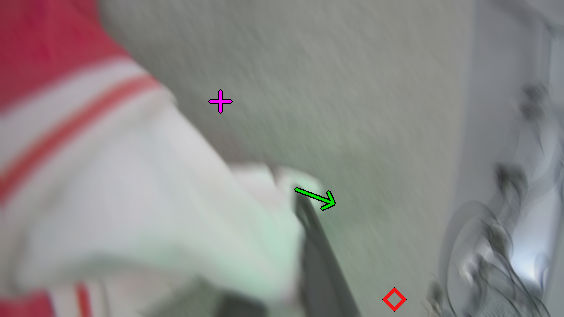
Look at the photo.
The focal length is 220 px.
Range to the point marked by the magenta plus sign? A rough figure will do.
Somewhere near 10 centimeters.
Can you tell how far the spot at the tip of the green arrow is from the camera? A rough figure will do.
It's 13 centimeters away.
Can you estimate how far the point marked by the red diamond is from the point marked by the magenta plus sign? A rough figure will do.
Approximately 19 centimeters.
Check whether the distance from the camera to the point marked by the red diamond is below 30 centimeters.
yes
